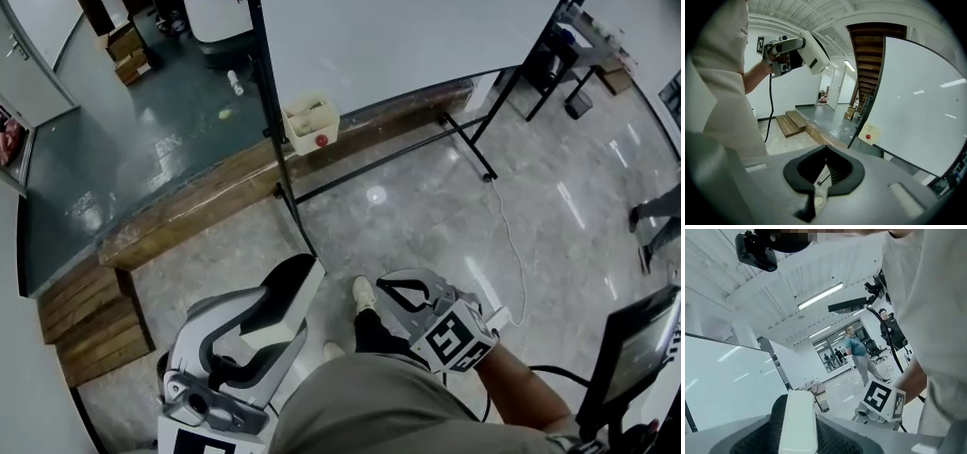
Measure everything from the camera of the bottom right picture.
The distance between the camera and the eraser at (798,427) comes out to 0.06 metres.
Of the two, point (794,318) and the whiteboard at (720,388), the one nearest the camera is the whiteboard at (720,388).
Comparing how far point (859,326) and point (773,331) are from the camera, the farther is point (859,326).
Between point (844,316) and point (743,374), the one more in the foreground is point (743,374).
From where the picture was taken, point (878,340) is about 5.54 metres away.
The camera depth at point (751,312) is 2.09 metres.
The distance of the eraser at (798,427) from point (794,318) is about 3.55 metres.
